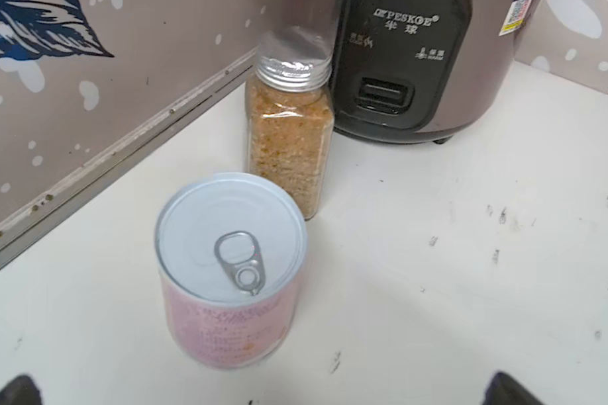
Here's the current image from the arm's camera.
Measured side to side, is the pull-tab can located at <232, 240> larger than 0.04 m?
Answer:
Yes.
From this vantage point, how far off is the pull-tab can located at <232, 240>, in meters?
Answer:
In this image, the depth of the pull-tab can located at <232, 240> is roughly 0.215 m.
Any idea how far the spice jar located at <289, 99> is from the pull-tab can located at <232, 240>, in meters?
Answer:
Going straight from the spice jar located at <289, 99> to the pull-tab can located at <232, 240> covers 0.077 m.
